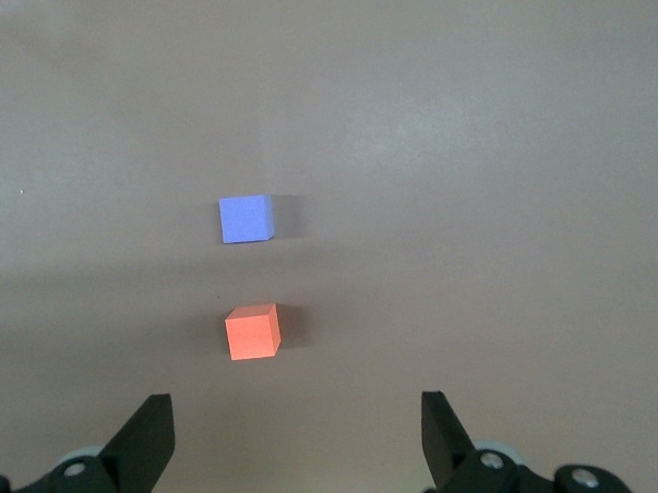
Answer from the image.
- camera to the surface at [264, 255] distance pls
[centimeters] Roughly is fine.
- I'd say 63 cm.
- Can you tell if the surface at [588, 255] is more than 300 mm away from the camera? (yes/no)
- yes
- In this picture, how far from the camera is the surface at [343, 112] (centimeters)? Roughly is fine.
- Close to 59 cm.
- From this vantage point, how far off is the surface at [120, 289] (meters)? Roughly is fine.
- It's roughly 0.64 m from the lens.
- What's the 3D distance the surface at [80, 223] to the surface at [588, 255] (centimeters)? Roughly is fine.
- approx 75 cm
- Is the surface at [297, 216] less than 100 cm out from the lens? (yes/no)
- yes
